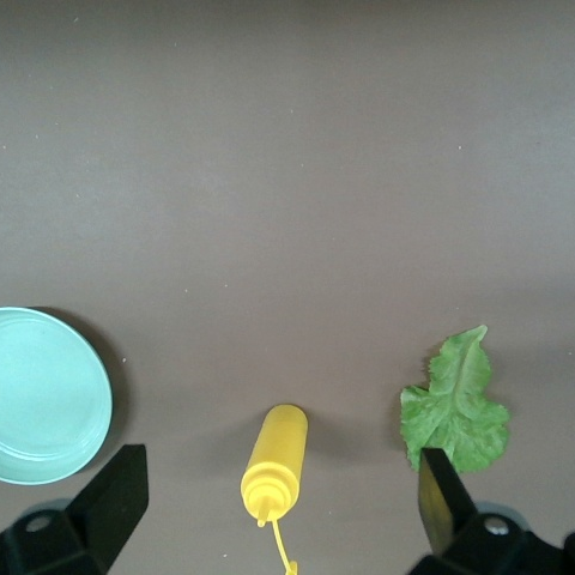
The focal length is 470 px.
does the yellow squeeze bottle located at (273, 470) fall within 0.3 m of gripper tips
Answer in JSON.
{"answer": true}
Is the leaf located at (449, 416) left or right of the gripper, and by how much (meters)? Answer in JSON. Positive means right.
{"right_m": 0.152}
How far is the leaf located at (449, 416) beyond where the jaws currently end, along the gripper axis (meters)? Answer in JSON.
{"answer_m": 0.311}
